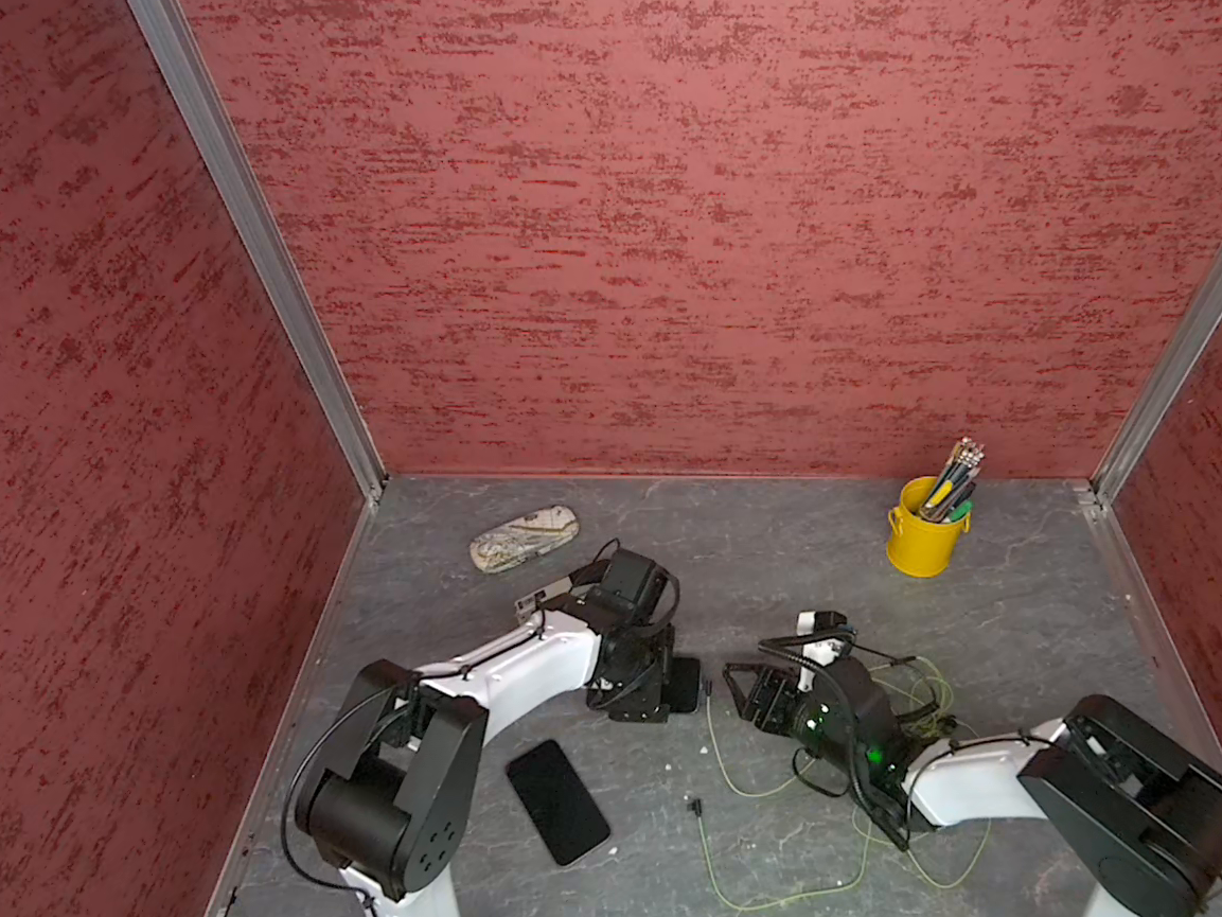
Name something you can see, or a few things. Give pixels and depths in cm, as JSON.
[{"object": "patterned glasses case", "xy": [537, 531], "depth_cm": 113.1}, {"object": "pens in cup", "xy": [951, 497], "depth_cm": 105.0}, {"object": "yellow pen cup", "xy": [921, 547], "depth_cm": 109.5}]
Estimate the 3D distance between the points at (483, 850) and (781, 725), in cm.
37.0
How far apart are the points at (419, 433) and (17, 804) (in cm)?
70.9
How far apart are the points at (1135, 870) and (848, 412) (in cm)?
79.0
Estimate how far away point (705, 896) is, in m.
0.840
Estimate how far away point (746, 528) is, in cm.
118.3
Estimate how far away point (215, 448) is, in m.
0.879
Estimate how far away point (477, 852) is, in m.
0.868
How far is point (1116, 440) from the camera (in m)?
1.202
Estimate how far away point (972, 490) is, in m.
1.049
